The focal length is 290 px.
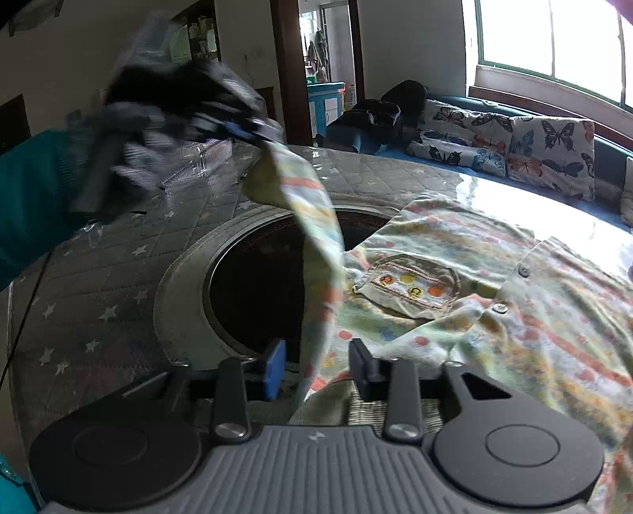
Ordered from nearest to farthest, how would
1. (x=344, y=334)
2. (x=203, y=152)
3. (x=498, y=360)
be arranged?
1. (x=498, y=360)
2. (x=344, y=334)
3. (x=203, y=152)

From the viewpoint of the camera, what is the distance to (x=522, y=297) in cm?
20.6

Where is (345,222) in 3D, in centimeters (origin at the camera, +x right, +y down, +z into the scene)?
(3.4, -6.1, 34.1)

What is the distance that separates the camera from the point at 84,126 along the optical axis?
14.5 centimetres

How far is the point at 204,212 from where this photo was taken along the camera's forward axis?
39.8 cm

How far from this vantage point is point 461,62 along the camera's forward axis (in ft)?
4.47

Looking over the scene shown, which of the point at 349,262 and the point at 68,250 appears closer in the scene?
the point at 349,262

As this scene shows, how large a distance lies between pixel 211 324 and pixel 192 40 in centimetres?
404.9

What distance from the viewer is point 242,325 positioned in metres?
0.23

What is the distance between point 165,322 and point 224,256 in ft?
0.34

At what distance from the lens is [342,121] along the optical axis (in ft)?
4.57

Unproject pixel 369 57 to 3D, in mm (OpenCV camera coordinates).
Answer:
(386, -1585, 1695)

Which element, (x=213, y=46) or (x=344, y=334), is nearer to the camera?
(x=344, y=334)

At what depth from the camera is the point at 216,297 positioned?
257mm

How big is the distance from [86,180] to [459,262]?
0.32 metres

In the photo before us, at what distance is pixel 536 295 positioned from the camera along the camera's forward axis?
0.21 m

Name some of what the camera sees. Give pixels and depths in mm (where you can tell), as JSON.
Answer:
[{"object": "shirt", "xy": [495, 293], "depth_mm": 217}, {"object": "sleeve", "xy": [317, 245]}, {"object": "quilted table cover", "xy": [99, 277], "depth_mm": 299}]

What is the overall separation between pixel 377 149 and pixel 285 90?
1.38 metres
